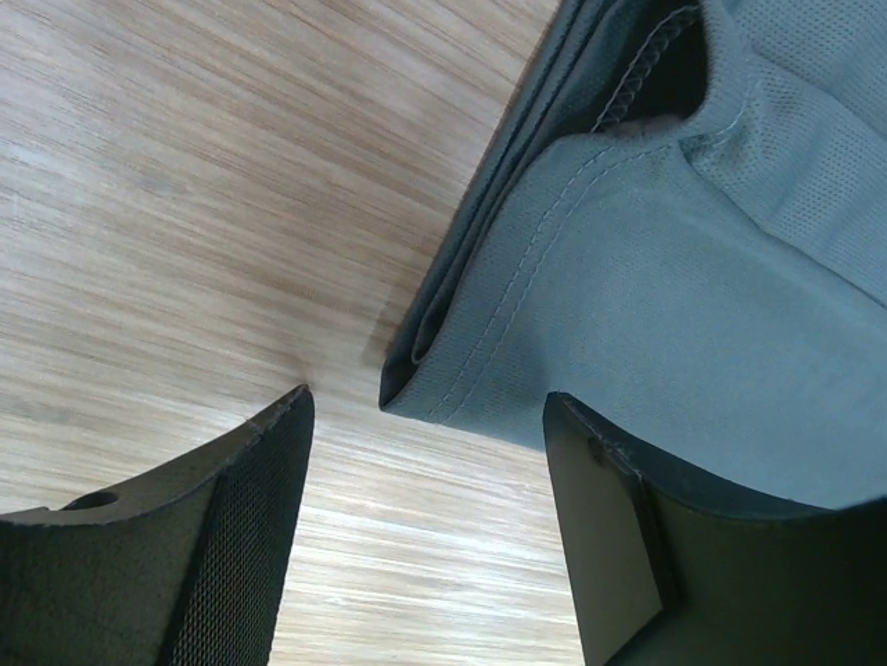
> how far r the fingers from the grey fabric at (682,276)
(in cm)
roughly 8.0 centimeters
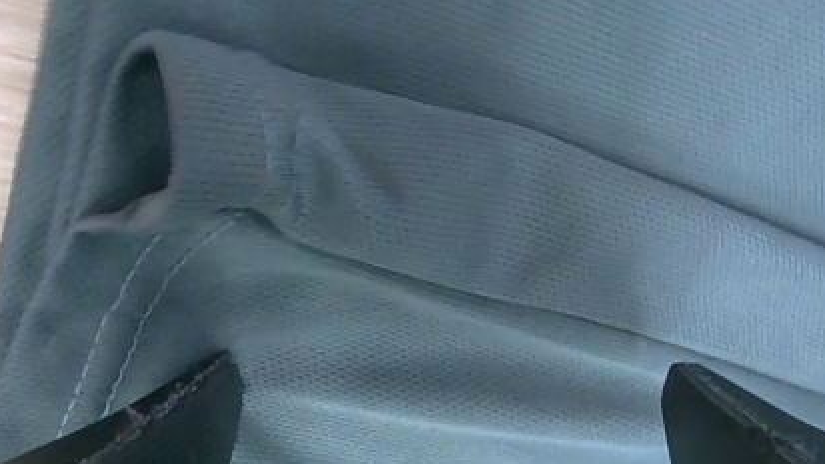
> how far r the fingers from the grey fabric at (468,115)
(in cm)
roughly 4.9 centimeters
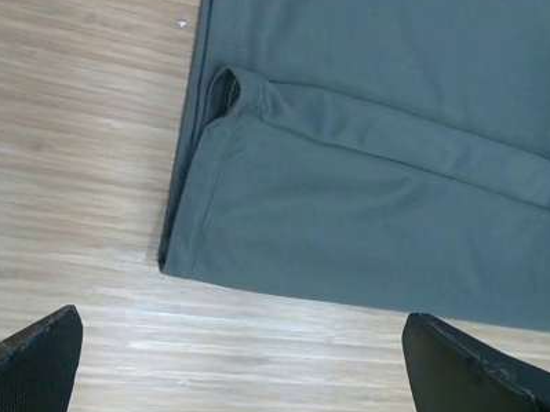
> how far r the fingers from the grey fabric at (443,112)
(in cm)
roughly 25.0 centimeters
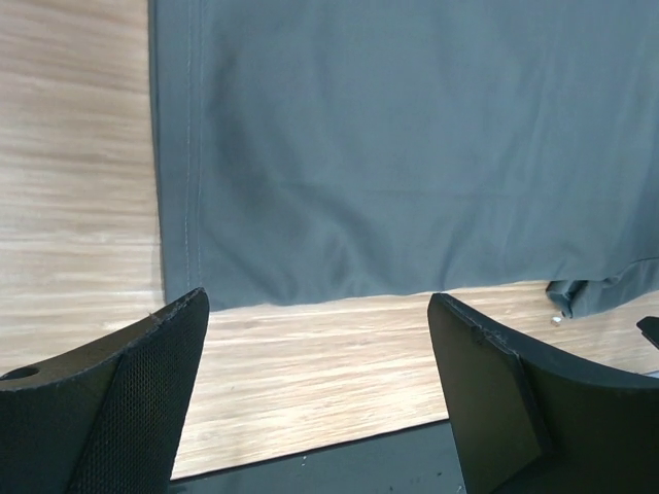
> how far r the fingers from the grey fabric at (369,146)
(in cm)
roughly 13.2 centimeters
